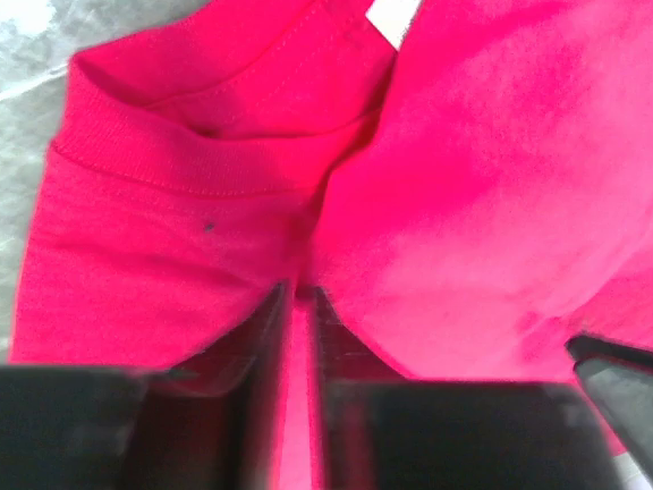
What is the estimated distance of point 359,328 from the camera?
0.206 metres

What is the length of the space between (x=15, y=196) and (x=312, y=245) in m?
0.090

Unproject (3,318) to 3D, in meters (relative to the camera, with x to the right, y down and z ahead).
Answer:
(-0.109, 0.025, 0.146)

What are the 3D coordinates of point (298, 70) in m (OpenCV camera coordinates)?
(-0.008, -0.048, 0.121)

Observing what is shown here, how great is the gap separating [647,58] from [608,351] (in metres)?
0.153

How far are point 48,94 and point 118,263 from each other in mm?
53

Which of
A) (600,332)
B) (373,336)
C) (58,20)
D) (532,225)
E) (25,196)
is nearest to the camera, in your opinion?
(58,20)

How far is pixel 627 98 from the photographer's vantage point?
165 millimetres

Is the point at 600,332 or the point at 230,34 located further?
the point at 600,332

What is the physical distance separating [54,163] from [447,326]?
187 mm

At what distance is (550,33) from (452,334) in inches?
5.91

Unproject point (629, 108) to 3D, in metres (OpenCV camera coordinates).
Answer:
(0.115, -0.052, 0.169)

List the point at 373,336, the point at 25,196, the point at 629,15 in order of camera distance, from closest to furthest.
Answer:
the point at 25,196 < the point at 629,15 < the point at 373,336

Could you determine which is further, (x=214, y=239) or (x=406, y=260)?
(x=406, y=260)

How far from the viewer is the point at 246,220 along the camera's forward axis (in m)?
0.142

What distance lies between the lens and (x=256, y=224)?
145 mm

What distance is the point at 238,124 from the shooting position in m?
0.123

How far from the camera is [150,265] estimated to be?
5.69 inches

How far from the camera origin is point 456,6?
4.86 inches

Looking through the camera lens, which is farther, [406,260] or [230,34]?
[406,260]

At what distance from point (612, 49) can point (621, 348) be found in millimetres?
165

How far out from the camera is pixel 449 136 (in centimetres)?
14.3

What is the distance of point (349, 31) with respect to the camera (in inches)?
4.72
